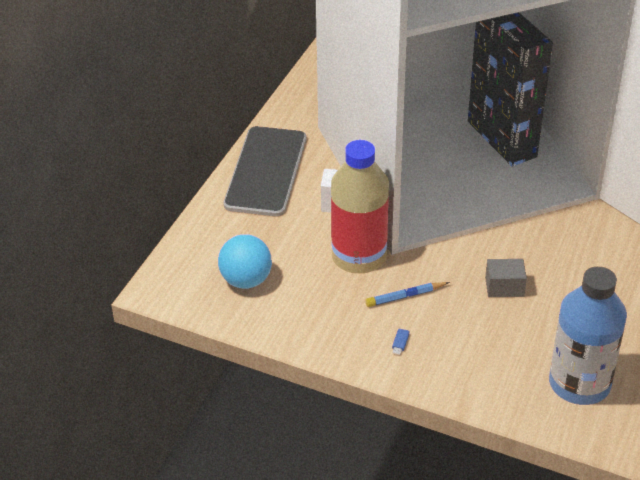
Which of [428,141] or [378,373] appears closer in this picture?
[378,373]

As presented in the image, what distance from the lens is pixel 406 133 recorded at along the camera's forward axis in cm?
154.7

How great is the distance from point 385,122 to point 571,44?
0.257 m

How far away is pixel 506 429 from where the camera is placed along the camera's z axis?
1238 millimetres

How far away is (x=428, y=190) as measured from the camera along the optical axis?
1473 mm

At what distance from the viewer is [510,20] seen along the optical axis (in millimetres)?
1427

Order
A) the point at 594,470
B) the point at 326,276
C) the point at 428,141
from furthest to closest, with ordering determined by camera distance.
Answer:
the point at 428,141
the point at 326,276
the point at 594,470

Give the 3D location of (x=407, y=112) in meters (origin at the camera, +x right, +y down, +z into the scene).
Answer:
(0.106, -0.154, 1.575)

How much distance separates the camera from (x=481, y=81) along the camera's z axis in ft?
4.907

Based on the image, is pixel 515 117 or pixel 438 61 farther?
pixel 438 61

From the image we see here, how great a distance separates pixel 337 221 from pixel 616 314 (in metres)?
0.313

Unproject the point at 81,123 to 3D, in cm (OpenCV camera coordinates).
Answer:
(-30.3, -14.8, 165.7)

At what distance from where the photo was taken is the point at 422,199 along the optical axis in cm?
146.3

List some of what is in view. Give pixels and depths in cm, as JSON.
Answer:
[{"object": "box", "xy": [509, 85], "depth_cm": 144.1}, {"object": "ball", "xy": [244, 261], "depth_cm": 133.7}]

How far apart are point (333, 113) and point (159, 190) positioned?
508 mm

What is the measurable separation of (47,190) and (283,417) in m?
0.829

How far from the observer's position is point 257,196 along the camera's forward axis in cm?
146.9

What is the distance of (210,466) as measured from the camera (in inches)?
88.04
